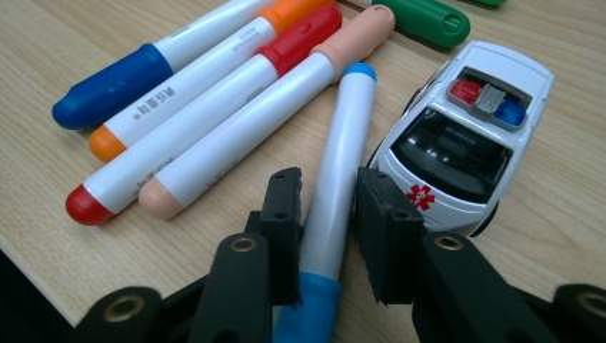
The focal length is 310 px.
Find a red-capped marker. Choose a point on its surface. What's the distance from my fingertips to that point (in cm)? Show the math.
Where the fingertips would meet: pixel (326, 195), depth ~ 11.2 cm
Red-capped marker: pixel (102, 196), depth ~ 10.5 cm
Forward = object depth - fingertip depth = 10.5 - 11.2 = -0.7 cm
Right of the fingertips ~ -7.7 cm
Down from the fingertips ~ 0.0 cm
Distance = sqrt(forward**2 + right**2 + down**2) = sqrt((-0.7)**2 + (-7.7)**2 + 0.0**2) = 7.7 cm
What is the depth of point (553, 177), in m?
0.120
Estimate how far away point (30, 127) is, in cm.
13.0
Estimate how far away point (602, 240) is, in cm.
10.9
